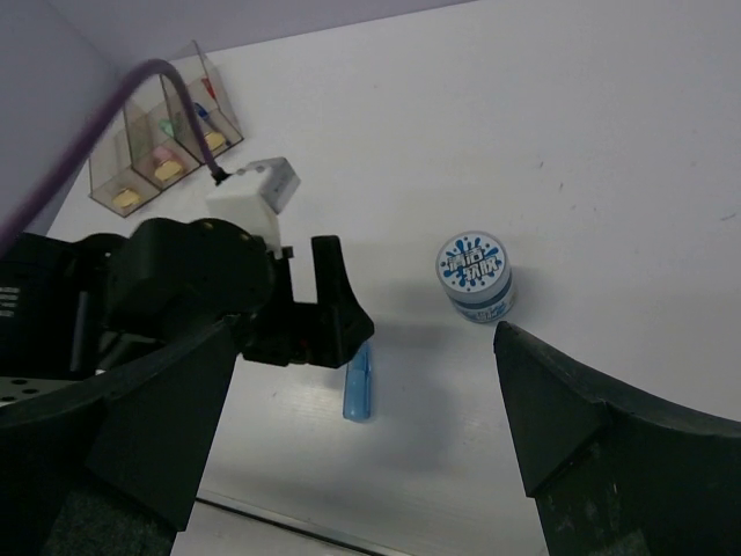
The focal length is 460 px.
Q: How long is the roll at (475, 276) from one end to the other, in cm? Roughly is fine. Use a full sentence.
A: The estimate for the length of the roll at (475, 276) is 9 cm.
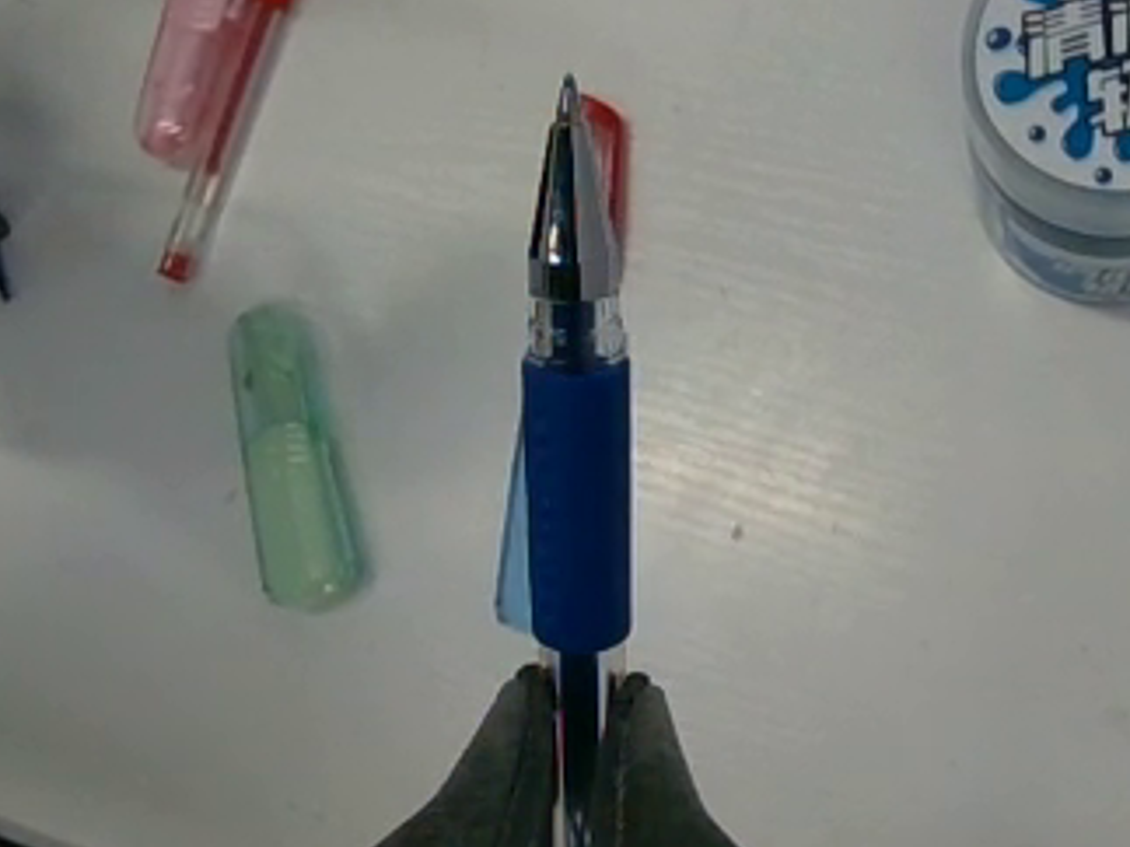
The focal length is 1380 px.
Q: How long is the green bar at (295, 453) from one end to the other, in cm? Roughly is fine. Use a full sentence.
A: The estimate for the length of the green bar at (295, 453) is 9 cm.
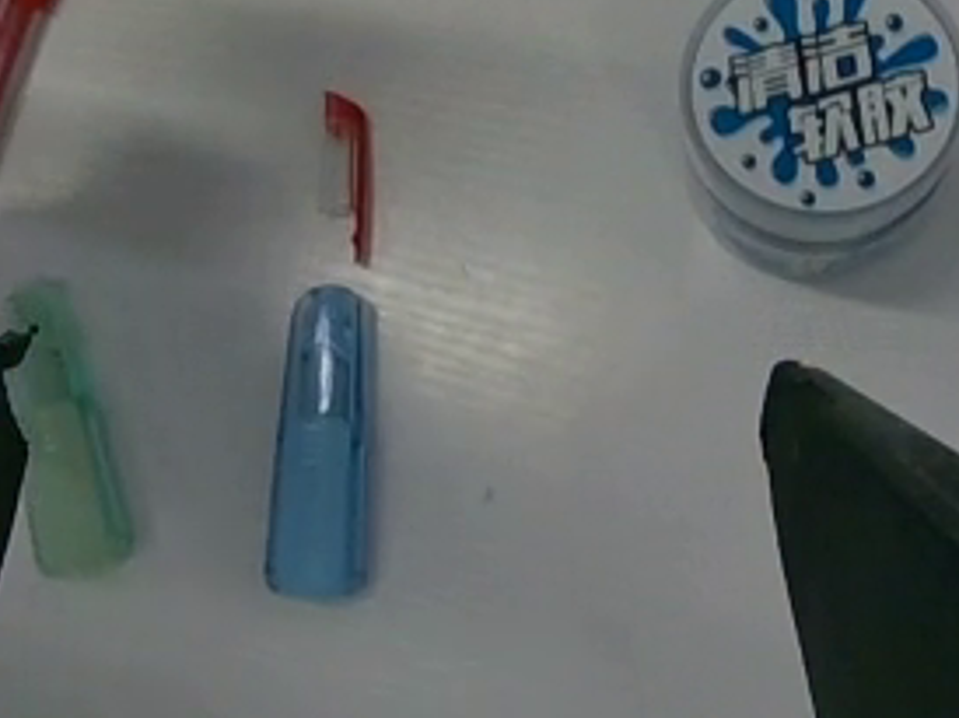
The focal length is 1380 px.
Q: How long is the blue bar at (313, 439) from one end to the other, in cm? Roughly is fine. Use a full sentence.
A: The estimate for the length of the blue bar at (313, 439) is 8 cm.
